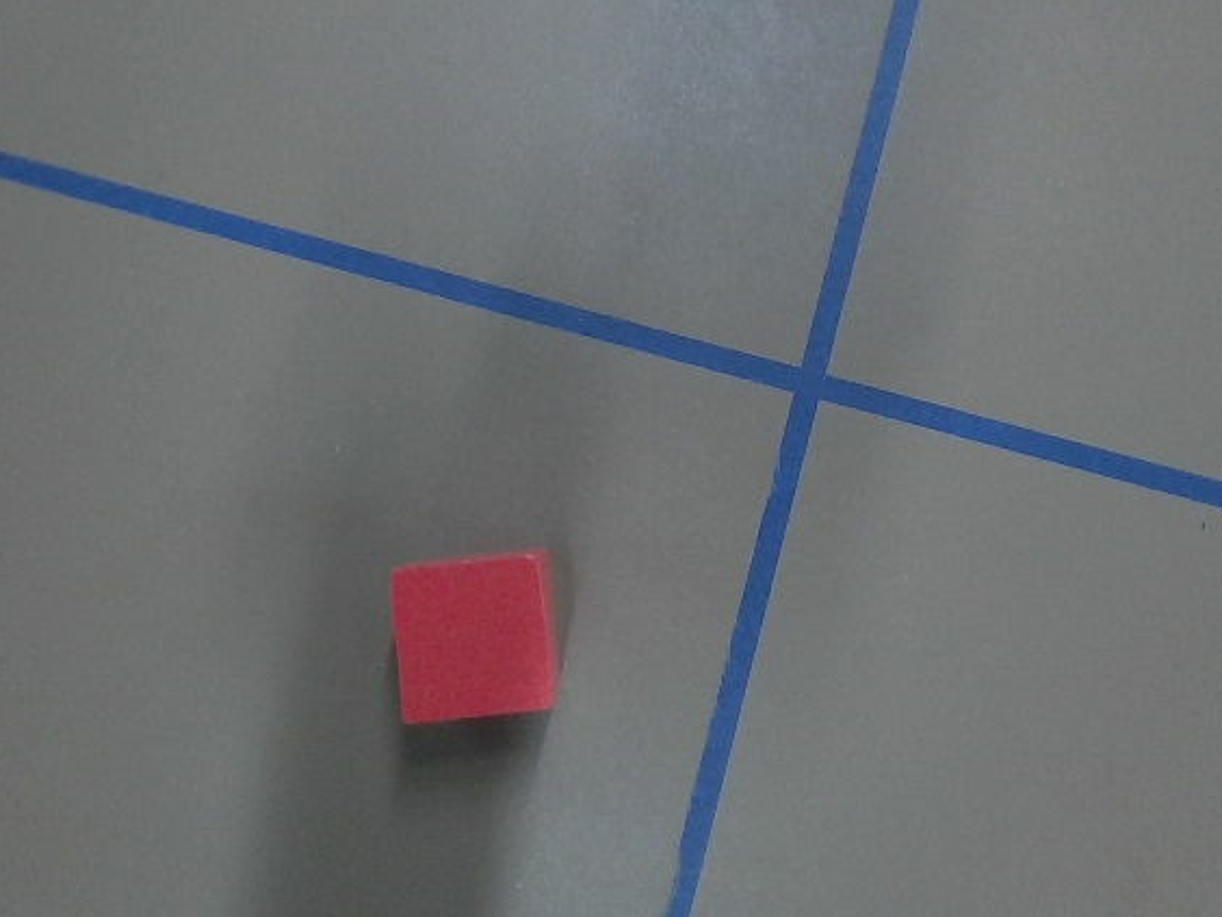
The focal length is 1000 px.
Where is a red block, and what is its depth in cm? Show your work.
Position in the image: (475, 618)
Endpoints: (468, 558), (483, 714)
Apparent span = sqrt((483 - 468)**2 + (714 - 558)**2) = 157 px
Actual span ~ 5.0 cm
Distance = focal length * actual span / apparent span = 1000 * 5.0 / 157 = 31.8 cm
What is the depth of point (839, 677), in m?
0.379
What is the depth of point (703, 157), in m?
0.400
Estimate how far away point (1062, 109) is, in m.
0.405
